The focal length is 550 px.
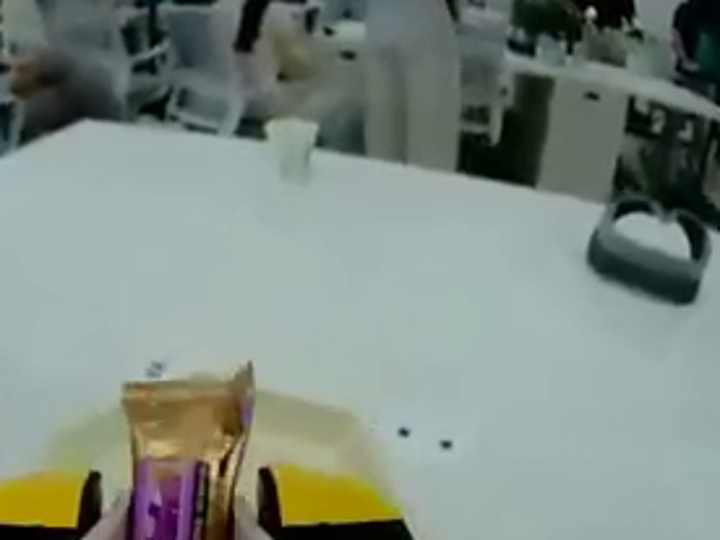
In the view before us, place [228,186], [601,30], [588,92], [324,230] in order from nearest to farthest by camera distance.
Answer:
[324,230] < [228,186] < [588,92] < [601,30]

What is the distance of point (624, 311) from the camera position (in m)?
0.593

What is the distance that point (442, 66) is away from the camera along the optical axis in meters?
2.065

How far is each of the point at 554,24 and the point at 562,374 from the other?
273.9 centimetres

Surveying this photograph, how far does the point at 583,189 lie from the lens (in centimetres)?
259.7

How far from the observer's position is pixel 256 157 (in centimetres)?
86.3

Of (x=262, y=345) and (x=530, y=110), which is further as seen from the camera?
(x=530, y=110)

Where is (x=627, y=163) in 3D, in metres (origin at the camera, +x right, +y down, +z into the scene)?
(1.834, -0.627, 3.350)

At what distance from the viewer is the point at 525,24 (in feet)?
8.901

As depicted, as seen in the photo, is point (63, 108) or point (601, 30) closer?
point (63, 108)

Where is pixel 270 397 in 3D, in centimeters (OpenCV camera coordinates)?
(-5.8, 8.7, 36.5)

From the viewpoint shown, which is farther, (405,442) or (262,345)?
(262,345)

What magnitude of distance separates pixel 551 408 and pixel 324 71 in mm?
2264

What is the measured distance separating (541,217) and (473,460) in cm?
49.4

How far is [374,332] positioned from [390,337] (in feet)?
0.050

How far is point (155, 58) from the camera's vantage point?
219.6 cm

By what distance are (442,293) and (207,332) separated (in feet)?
0.809

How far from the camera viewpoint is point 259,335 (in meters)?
0.472

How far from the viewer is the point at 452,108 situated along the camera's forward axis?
216.6 cm

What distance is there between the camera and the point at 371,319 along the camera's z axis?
20.49 inches

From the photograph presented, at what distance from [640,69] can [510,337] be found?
11.395 ft

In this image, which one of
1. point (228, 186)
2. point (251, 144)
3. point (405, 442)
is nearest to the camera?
point (405, 442)

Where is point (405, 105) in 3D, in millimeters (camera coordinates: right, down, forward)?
(205, -646, 2168)
